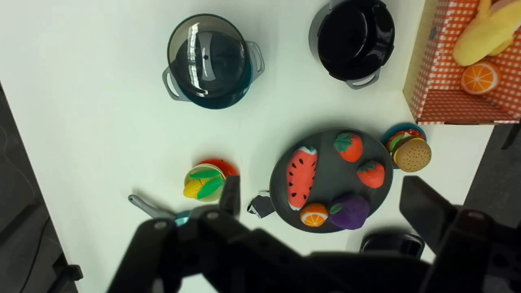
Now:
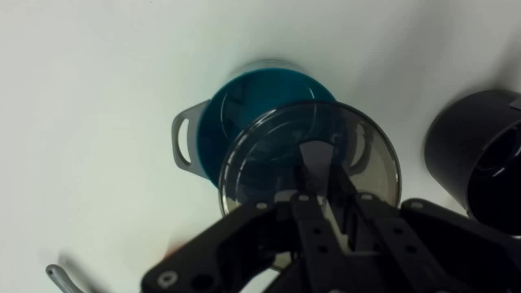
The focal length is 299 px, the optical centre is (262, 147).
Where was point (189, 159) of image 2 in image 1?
[177, 94]
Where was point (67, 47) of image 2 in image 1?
[97, 61]
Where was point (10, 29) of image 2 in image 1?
[66, 62]
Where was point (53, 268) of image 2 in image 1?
[132, 196]
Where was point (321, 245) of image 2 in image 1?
on the gripper
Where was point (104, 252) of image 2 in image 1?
[157, 178]
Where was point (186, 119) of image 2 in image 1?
[168, 73]
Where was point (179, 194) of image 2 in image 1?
[185, 127]
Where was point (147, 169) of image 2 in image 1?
[163, 118]
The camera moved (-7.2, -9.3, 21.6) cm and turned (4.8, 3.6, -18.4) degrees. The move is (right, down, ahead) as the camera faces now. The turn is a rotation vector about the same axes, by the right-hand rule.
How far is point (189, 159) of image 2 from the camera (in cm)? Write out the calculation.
Same point in image 1: (177, 94)
Lens distortion: small
With the camera's turn undone = (177, 94) rotated by (-4.8, -3.6, 18.4) degrees = (175, 91)
Parallax in y = 91 - 159 = -68 px
Pixels from centre = 91 - 147 = -56 px
Depth = (focal length × move down - pixels from centre × move ahead) / parallax = (299 × (-9.3) - (-56) × 21.6) / (-68) = (-2780.7 - (-1209.6)) / (-68) = -1571.1 / (-68) = 23.1 cm
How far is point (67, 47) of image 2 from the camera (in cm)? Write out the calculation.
Same point in image 1: (97, 61)
Lens distortion: small
With the camera's turn undone = (97, 61) rotated by (-4.8, -3.6, 18.4) degrees = (109, 34)
Parallax in x = 109 - 67 = 42 px
Pixels from centre = 109 - 262 = -153 px
Depth = (focal length × move right - pixels from centre × move ahead) / parallax = (299 × (-7.2) - (-153) × 21.6) / 42 = (-2152.8 - (-3304.8)) / 42 = 1152 / 42 = 27.4 cm
